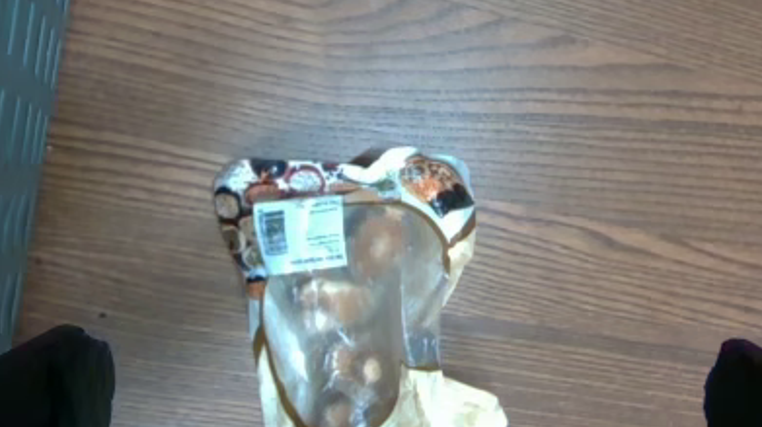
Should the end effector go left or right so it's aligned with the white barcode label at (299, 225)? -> left
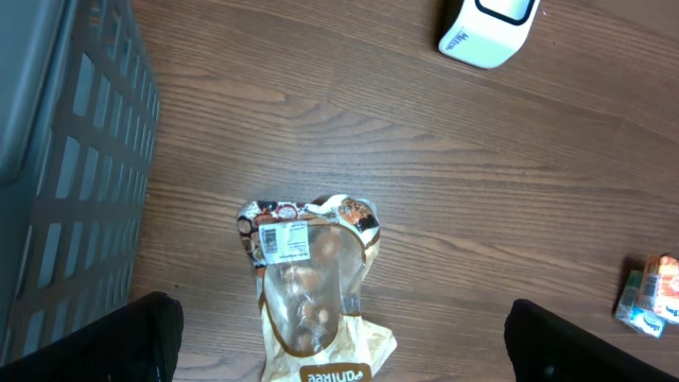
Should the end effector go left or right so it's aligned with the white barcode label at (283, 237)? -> left
